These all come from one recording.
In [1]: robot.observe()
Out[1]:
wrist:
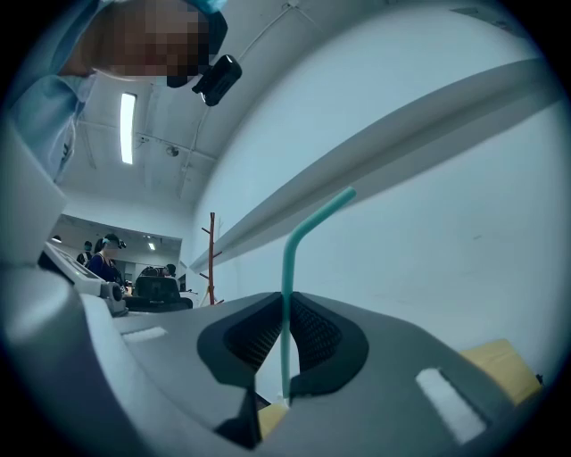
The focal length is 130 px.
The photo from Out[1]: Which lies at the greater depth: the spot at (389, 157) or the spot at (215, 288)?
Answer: spot at (215, 288)
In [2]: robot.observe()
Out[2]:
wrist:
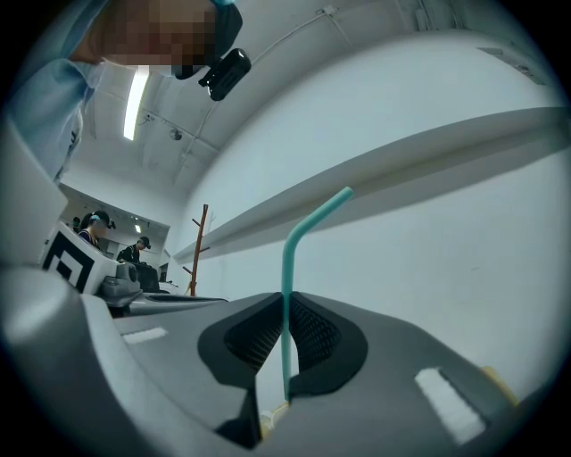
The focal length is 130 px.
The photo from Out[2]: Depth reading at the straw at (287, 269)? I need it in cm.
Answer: 10.2
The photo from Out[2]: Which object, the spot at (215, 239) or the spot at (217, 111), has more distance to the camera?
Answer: spot at (217, 111)
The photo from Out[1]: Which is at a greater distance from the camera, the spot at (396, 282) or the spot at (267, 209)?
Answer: spot at (267, 209)
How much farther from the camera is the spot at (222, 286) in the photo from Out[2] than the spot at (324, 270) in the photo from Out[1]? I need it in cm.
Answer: 39.9
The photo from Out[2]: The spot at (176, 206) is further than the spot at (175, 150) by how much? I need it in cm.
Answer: 66.8
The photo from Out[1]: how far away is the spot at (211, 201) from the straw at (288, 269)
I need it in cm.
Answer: 182.0
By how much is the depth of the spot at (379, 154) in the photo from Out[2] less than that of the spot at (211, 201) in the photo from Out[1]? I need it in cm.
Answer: 122.6
